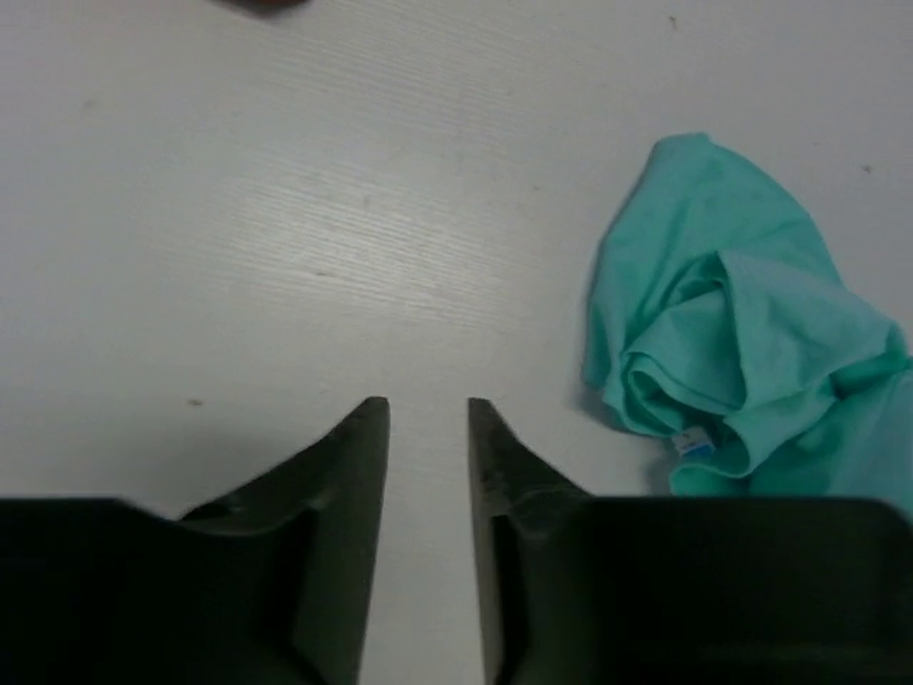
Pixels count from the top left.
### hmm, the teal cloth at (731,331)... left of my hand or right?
right

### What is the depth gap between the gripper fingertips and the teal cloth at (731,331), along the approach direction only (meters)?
approximately 0.136m

